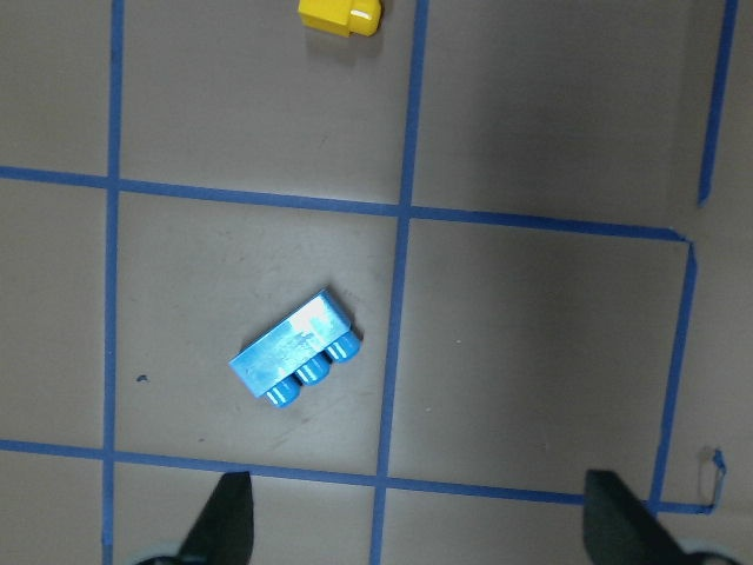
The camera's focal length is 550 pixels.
distance gripper fingertips→the blue block at column 294, row 353? A rough figure will do. Tell me briefly.
Around 11 in, I'd say.
Determine the lateral and vertical displacement of the end effector required to align it with the yellow block at column 344, row 18 in the end effector's frame. A rough figure will do. Tell me briefly.
2 in to the left and 9 in up.
With 20 in more along my pointing direction, would I still be short of the yellow block at column 344, row 18? (yes/no)
No
